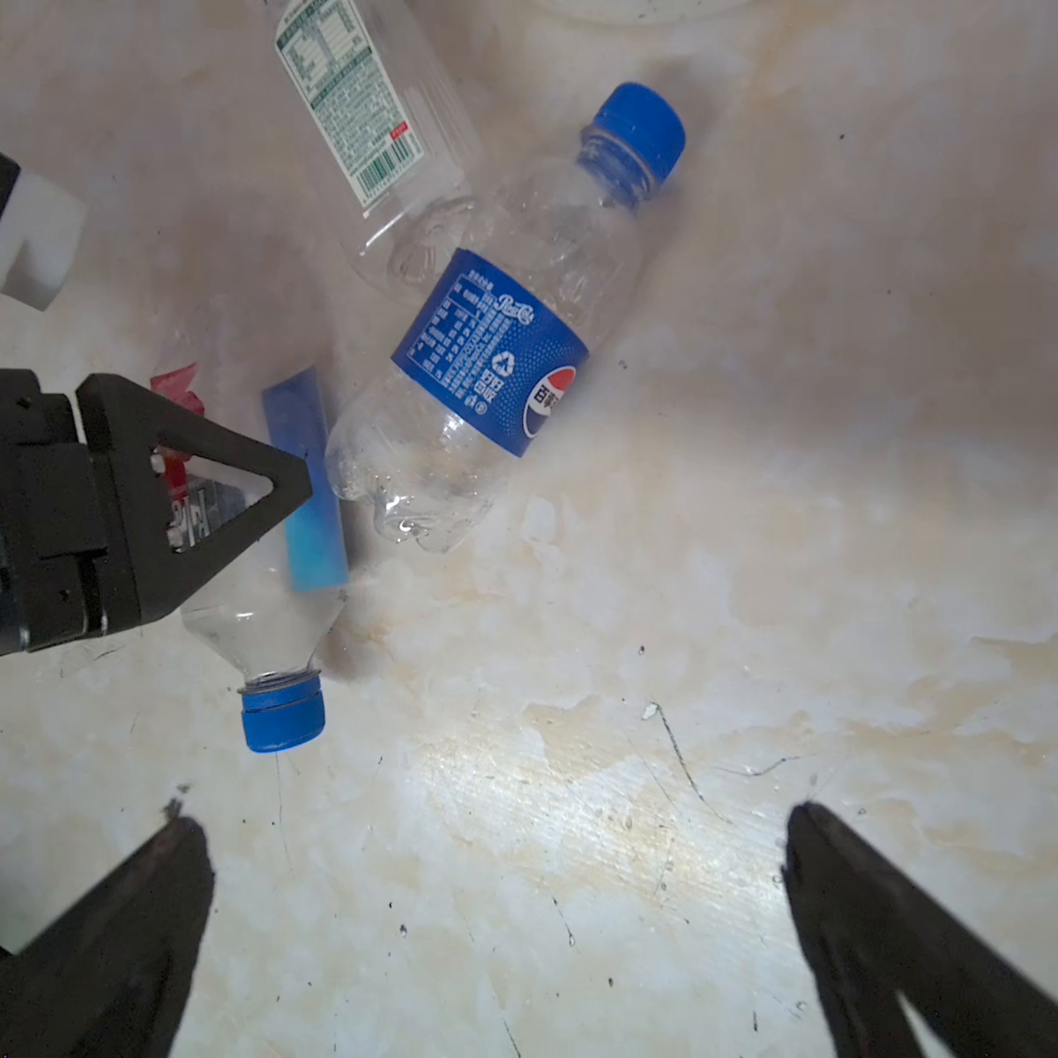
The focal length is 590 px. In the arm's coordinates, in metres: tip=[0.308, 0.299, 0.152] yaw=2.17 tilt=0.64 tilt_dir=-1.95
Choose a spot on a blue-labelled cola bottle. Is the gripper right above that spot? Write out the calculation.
Blue-labelled cola bottle: at (491, 368)
Spot straight below the gripper: (630, 665)
Error right in the image ≈ -0.031 m
Error up in the image ≈ 0.094 m
Image right, in the arm's axes = (cos(yaw), sin(yaw)) = (cos(2.17), sin(2.17)) = (-0.564, 0.826)
Image up, in the arm's axes = (-sin(yaw), cos(yaw)) = (-0.826, -0.564)
Move = error right * image right + error up * image up = -0.031 * (-0.564, 0.826) + 0.094 * (-0.826, -0.564) = (-0.060, -0.079) m
Target = tip + move = (0.308, 0.299) + (-0.060, -0.079) = (0.248, 0.220) m
Length of the move = sqrt((-0.060)^2 + (-0.079)^2) = 0.099 m
Lined up (within 0.02 m)? 0.099 >= 0.02, so no
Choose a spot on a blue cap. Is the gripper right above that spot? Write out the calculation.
Blue cap: at (279, 720)
Spot straight below the gripper: (630, 665)
Error right in the image ≈ -0.121 m
Error up in the image ≈ -0.018 m
Image right, in the arm's axes = (cos(yaw), sin(yaw)) = (cos(2.17), sin(2.17)) = (-0.564, 0.826)
Image up, in the arm's axes = (-sin(yaw), cos(yaw)) = (-0.826, -0.564)
Move = error right * image right + error up * image up = -0.121 * (-0.564, 0.826) + (-0.018) * (-0.826, -0.564) = (0.083, -0.090) m
Target = tip + move = (0.308, 0.299) + (0.083, -0.090) = (0.391, 0.209) m
Length of the move = sqrt(0.083^2 + (-0.090)^2) = 0.122 m
Lined up (within 0.02 m)? 0.122 >= 0.02, so no
